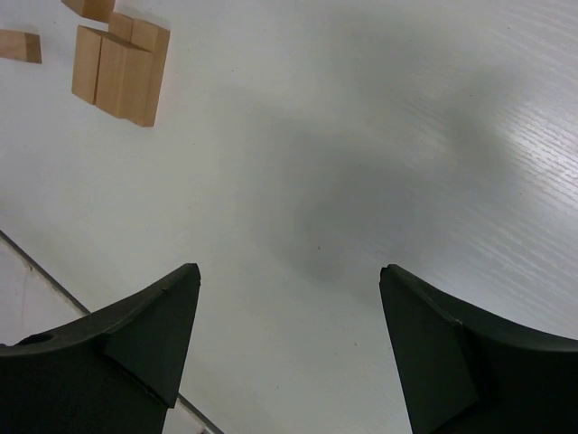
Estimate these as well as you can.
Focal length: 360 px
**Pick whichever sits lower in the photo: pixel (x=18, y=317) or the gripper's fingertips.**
pixel (x=18, y=317)

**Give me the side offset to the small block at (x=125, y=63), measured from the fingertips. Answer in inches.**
4.5 inches left

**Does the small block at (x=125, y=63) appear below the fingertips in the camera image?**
no

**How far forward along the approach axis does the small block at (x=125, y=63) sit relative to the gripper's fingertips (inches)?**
6.4 inches

